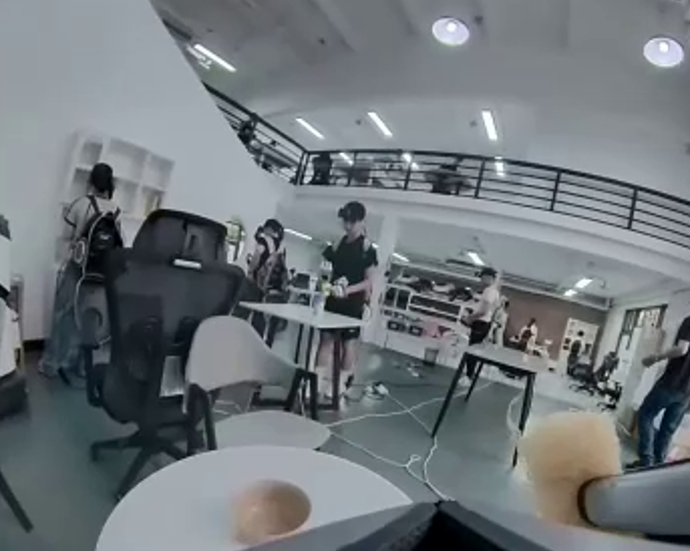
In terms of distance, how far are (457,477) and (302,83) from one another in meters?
6.320

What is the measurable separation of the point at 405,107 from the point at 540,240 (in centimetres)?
313.8

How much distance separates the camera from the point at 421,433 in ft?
6.687

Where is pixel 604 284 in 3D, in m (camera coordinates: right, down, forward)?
(4.400, -0.068, 4.074)

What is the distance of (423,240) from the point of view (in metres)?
5.360

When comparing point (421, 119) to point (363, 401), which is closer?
point (363, 401)

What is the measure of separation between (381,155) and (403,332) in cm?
326.3

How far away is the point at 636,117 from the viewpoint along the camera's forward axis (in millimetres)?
2958

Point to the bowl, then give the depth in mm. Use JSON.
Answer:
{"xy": [268, 513], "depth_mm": 363}

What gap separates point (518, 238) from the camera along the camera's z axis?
13.823 feet

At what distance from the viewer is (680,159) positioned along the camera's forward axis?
274.9 cm

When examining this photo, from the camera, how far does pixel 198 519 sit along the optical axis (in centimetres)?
34.9

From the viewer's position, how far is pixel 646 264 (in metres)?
2.981

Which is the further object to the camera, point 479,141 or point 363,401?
point 479,141

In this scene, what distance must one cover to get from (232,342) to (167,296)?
30.0 centimetres

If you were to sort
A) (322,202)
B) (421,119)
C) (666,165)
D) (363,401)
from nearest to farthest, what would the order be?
(363,401)
(666,165)
(421,119)
(322,202)

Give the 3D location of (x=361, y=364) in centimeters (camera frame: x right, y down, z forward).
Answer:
(17.3, 109.3, 365.0)

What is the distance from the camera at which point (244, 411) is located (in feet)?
6.605
